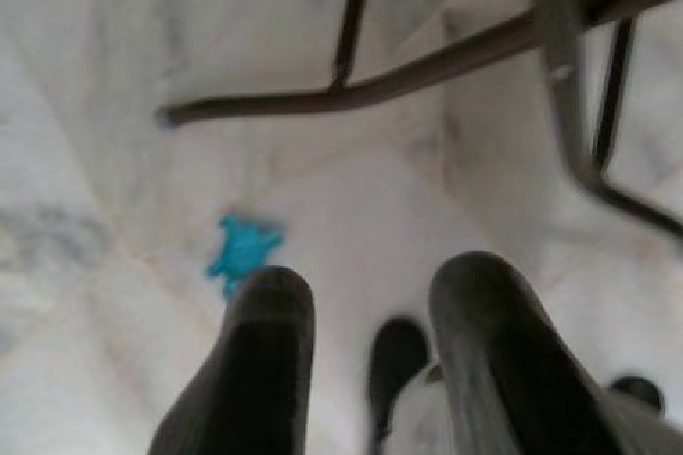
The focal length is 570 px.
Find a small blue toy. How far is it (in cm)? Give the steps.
Pixel: (251, 240)
Edge pixels: (208, 276), (261, 223)
Span in the image = √((261 - 208)² + (276 - 223)²) = 75 px
True span ≈ 8.5 cm
Depth = focal length × true span / span in the image = 570 × 8.5 / 75 = 64.6 cm
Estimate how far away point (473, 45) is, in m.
0.374
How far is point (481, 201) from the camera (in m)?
0.651
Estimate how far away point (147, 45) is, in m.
0.645
